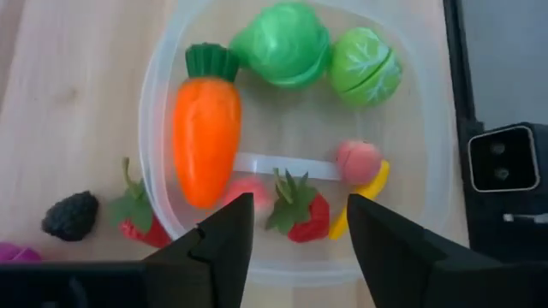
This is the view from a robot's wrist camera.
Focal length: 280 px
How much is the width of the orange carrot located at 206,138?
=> roughly 3.6 centimeters
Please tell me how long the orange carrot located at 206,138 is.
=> roughly 8.9 centimeters
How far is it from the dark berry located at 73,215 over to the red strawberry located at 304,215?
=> roughly 12.3 centimeters
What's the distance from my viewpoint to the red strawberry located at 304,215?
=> roughly 15.5 centimeters
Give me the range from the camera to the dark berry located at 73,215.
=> roughly 14.4 centimeters
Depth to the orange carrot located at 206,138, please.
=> roughly 14.2 centimeters
